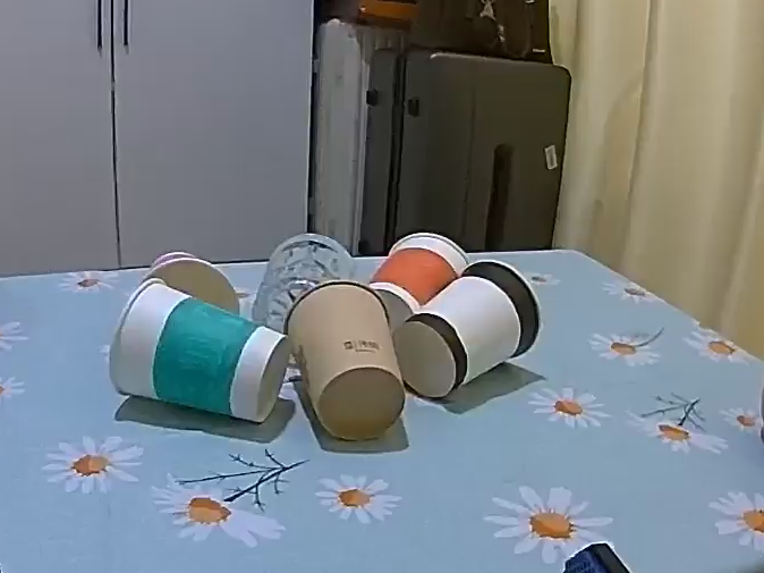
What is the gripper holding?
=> No gripper is clearly visible, and nothing is seen being held.
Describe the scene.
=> Several cups lie on their sides in a cluster on a table with a flower-patterned covering. Behind the table are pale cabinet doors, a dark suitcase and a cream curtain.
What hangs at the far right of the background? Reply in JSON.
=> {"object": "curtain"}
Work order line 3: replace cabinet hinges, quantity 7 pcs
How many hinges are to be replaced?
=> 7 pcs
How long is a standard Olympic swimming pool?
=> A standard Olympic swimming pool is 50 metres long.
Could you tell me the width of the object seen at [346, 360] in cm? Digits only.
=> 5.6
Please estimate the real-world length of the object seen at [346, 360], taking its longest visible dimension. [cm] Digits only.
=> 10.3
